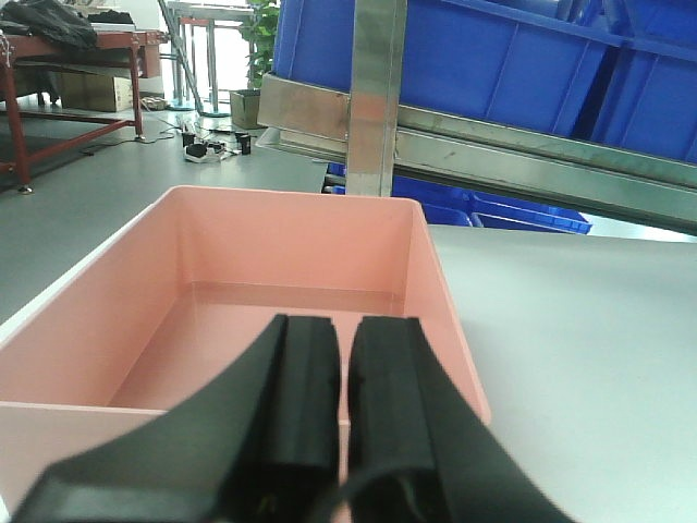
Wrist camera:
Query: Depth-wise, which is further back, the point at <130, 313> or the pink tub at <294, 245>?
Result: the pink tub at <294, 245>
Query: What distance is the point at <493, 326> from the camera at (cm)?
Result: roughly 49.3 centimetres
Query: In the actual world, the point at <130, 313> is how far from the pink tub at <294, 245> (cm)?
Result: roughly 17.1 centimetres
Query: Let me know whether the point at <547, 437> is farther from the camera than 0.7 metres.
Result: nope
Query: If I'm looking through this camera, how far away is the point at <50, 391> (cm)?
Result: roughly 30.7 centimetres
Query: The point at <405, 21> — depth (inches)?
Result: roughly 26.3 inches
